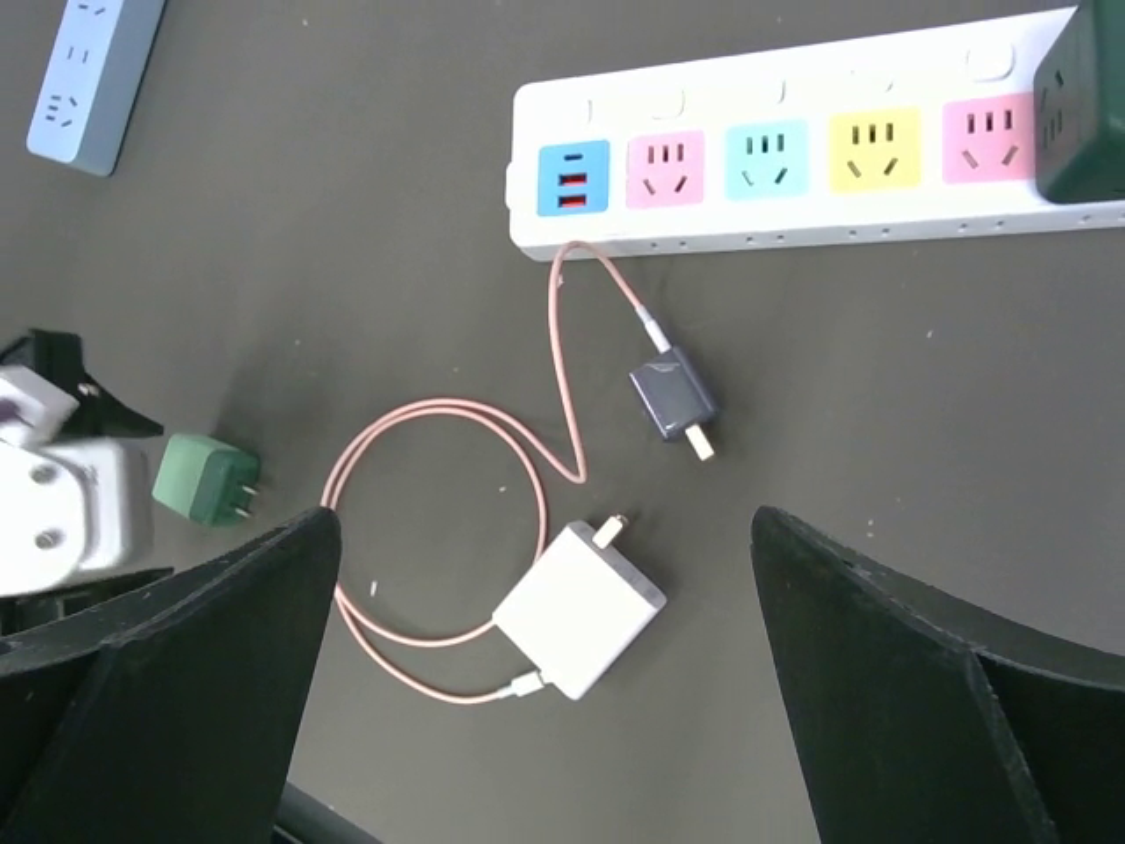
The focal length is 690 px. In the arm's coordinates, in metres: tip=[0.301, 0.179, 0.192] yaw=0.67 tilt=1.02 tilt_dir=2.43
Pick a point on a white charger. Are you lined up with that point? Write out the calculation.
White charger: pixel (584, 602)
Spot straight below the gripper: (665, 515)
Offset right in the image ~ -0.031 m
Offset up in the image ~ -0.038 m
Image right, in the arm's axes = (cos(yaw), sin(yaw)) = (cos(0.67), sin(0.67)) = (0.784, 0.621)
Image up, in the arm's axes = (-sin(yaw), cos(yaw)) = (-0.621, 0.784)
Move = offset right * image right + offset up * image up = -0.031 * (0.784, 0.621) + (-0.038) * (-0.621, 0.784) = (-0.001, -0.049) m
New position = tip + move = (0.301, 0.179) + (-0.001, -0.049) = (0.300, 0.130) m
Distance to move = sqrt((-0.001)**2 + (-0.049)**2) = 0.049 m
Lined up (within 0.02 m)? 0.049 >= 0.02, so no
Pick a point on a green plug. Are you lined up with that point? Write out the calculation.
Green plug: pixel (204, 479)
Spot straight below the gripper: (665, 515)
Offset right in the image ~ -0.243 m
Offset up in the image ~ 0.018 m
Image right, in the arm's axes = (cos(yaw), sin(yaw)) = (cos(0.67), sin(0.67)) = (0.784, 0.621)
Image up, in the arm's axes = (-sin(yaw), cos(yaw)) = (-0.621, 0.784)
Move = offset right * image right + offset up * image up = -0.243 * (0.784, 0.621) + 0.018 * (-0.621, 0.784) = (-0.202, -0.137) m
New position = tip + move = (0.301, 0.179) + (-0.202, -0.137) = (0.099, 0.042) m
Distance to move = sqrt((-0.202)**2 + (-0.137)**2) = 0.244 m
Lined up (within 0.02 m)? 0.244 >= 0.02, so no
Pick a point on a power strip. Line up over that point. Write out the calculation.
Power strip: pixel (881, 139)
Spot straight below the gripper: (665, 515)
Offset right in the image ~ 0.095 m
Offset up in the image ~ 0.149 m
Image right, in the arm's axes = (cos(yaw), sin(yaw)) = (cos(0.67), sin(0.67)) = (0.784, 0.621)
Image up, in the arm's axes = (-sin(yaw), cos(yaw)) = (-0.621, 0.784)
Move = offset right * image right + offset up * image up = 0.095 * (0.784, 0.621) + 0.149 * (-0.621, 0.784) = (-0.018, 0.176) m
New position = tip + move = (0.301, 0.179) + (-0.018, 0.176) = (0.283, 0.355) m
Distance to move = sqrt((-0.018)**2 + 0.176**2) = 0.177 m
Lined up already (within 0.02 m)? 0.177 >= 0.02, so no
